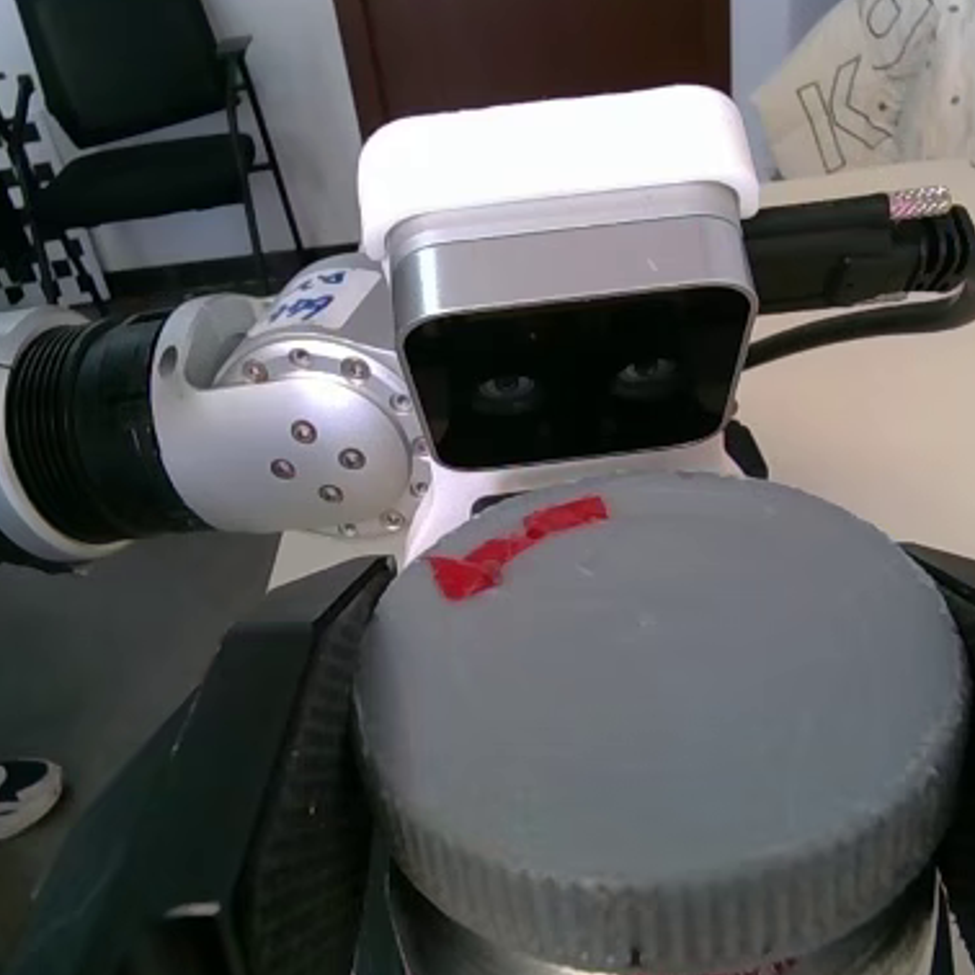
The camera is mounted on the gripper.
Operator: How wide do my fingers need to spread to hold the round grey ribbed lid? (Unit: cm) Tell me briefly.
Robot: 4.4 centimetres
